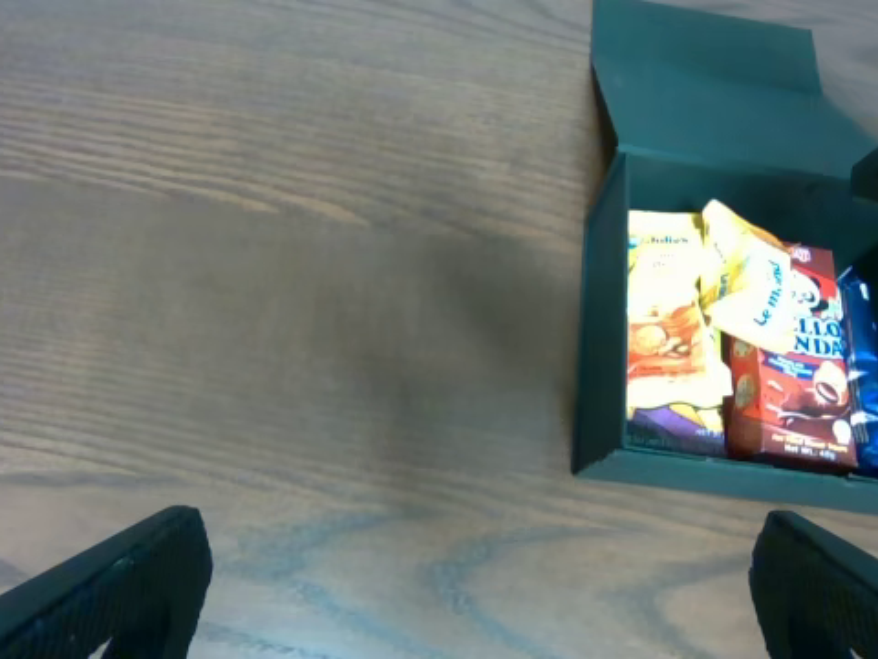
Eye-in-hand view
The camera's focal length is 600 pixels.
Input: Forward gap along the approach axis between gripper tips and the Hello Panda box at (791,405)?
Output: approx. 20.9 cm
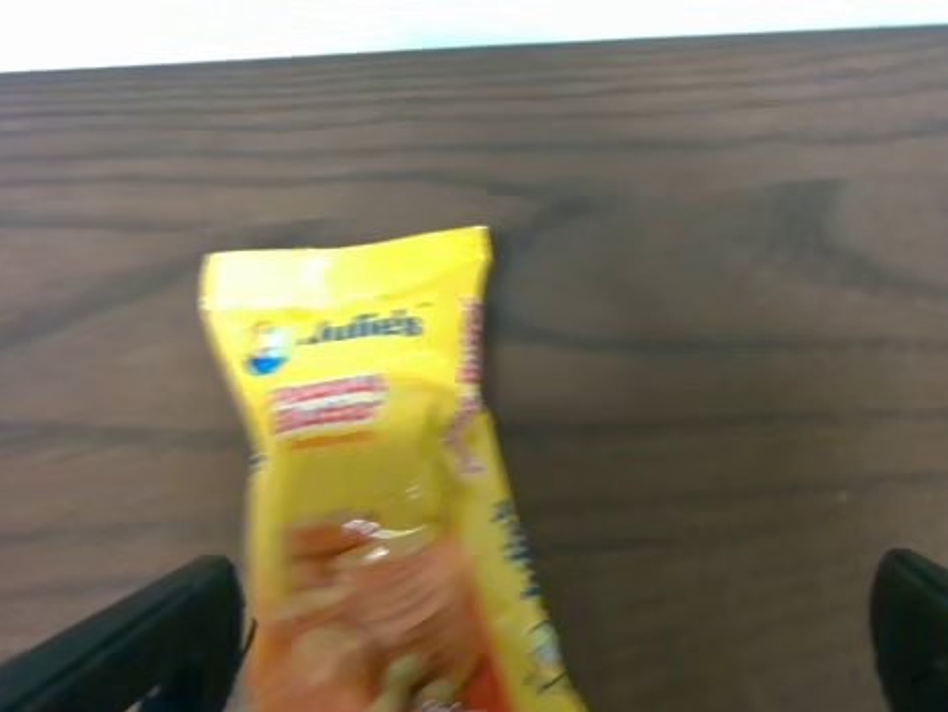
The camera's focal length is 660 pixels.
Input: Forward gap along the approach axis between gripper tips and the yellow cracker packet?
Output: approx. 1.4 cm
